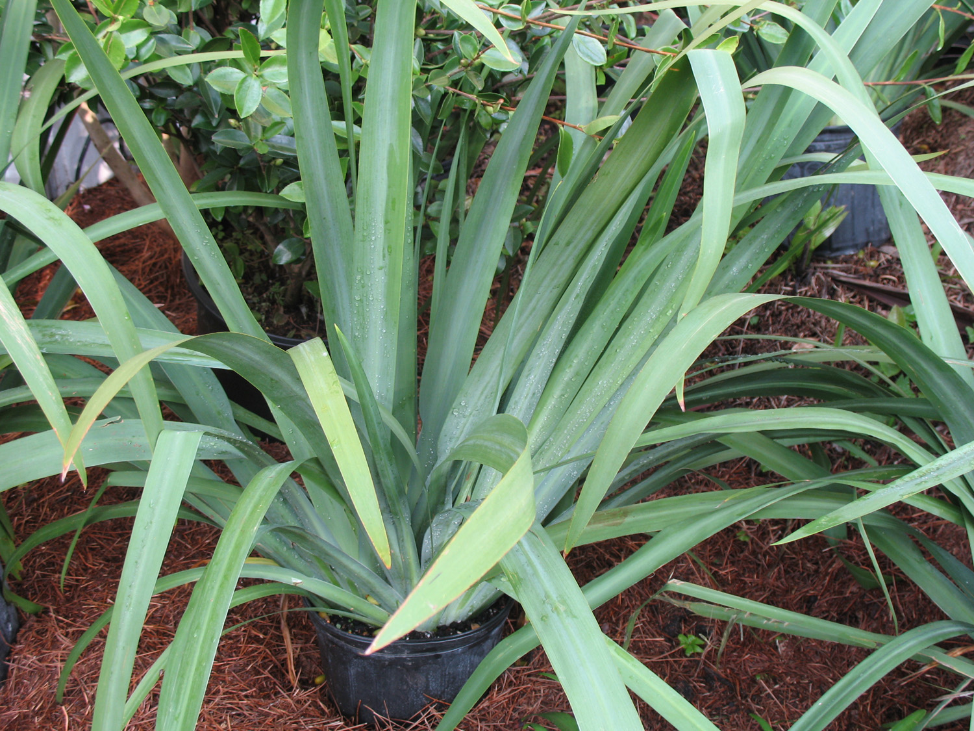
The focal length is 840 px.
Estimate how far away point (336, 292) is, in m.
0.873
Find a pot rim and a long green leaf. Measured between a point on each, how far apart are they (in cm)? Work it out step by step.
Pot rim: at (414, 642), depth: about 92.2 cm
Long green leaf: at (478, 259), depth: about 92.5 cm
Difference in the image plane: about 42.8 cm
Depth difference = 92.5 - 92.2 = 0.3 cm
Total distance = sqrt(difference in the image plane^2 + depth difference^2) = sqrt(42.8^2 + 0.3^2) = 42.8 cm
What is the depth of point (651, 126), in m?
0.815
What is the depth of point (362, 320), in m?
0.840
